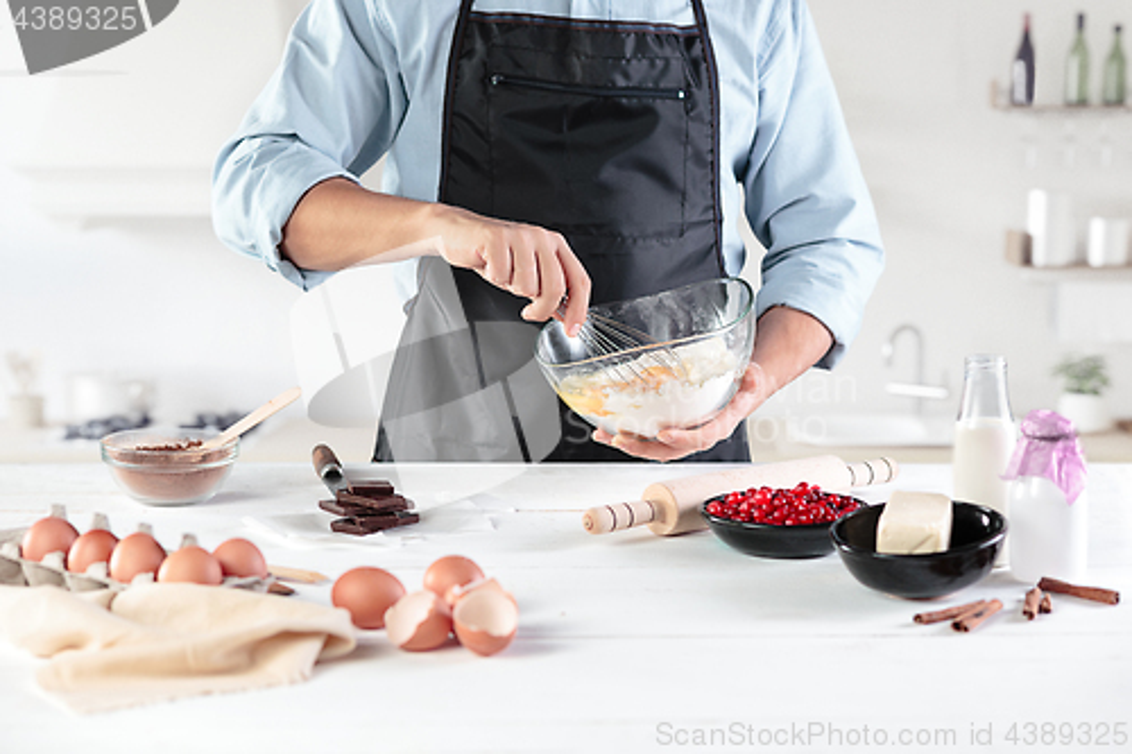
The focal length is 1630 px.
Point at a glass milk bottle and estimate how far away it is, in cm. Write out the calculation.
Position in the image: (983, 438)
Opposite edges: (983, 354), (997, 564)
Span in the image = √((997 − 983)² + (564 − 354)²) = 210 px
Physical span ≈ 20.0 cm
Distance from the camera = focal length × physical span / span in the image = 1630 × 20.0 / 210 = 155.2 cm
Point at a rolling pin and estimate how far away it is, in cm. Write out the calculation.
Position in the image: (707, 485)
Opposite edges: (582, 521), (893, 460)
Span in the image = √((893 − 582)² + (521 − 460)²) = 317 px
Physical span ≈ 31.2 cm
Distance from the camera = focal length × physical span / span in the image = 1630 × 31.2 / 317 = 160.4 cm
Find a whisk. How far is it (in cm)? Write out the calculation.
Position in the image: (625, 347)
Opposite edges: (560, 313), (684, 377)
Span in the image = √((684 − 560)² + (377 − 313)²) = 140 px
Physical span ≈ 15.1 cm
Distance from the camera = focal length × physical span / span in the image = 1630 × 15.1 / 140 = 175.8 cm
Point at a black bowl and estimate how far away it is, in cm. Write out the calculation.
Position in the image: (922, 567)
Opposite edges: (841, 555), (1001, 546)
Span in the image = √((1001 − 841)² + (555 − 546)²) = 160 px
Physical span ≈ 13.7 cm
Distance from the camera = focal length × physical span / span in the image = 1630 × 13.7 / 160 = 139.6 cm
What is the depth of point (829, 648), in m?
1.311
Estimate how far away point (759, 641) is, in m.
1.325
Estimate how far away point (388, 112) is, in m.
2.005
